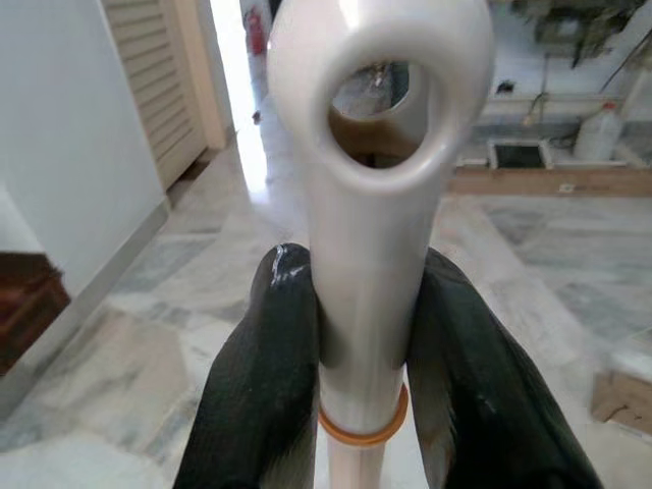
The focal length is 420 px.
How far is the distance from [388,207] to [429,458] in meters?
0.044

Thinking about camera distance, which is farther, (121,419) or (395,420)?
(121,419)

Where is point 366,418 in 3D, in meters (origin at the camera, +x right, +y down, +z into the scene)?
(0.009, 0.043, 0.101)

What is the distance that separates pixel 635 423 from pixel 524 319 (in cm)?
30.4

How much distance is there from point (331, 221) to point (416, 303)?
0.028 meters

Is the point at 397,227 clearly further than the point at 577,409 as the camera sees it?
No

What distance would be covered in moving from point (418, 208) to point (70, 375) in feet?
3.815

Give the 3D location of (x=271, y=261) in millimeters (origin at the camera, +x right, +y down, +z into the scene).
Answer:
(-15, 5, 107)

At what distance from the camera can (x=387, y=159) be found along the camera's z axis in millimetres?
66

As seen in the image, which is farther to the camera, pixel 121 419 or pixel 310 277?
pixel 121 419

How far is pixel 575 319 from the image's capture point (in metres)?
1.045

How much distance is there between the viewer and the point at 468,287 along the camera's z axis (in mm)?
82

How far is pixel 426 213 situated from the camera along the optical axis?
6.6 centimetres

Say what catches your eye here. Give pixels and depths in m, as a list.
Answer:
- broom handle [372, 205]: 0.061 m

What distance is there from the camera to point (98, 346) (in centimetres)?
105.5

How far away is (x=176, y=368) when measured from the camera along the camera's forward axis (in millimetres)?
985

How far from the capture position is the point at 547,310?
1.077m

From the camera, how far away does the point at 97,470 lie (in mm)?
809
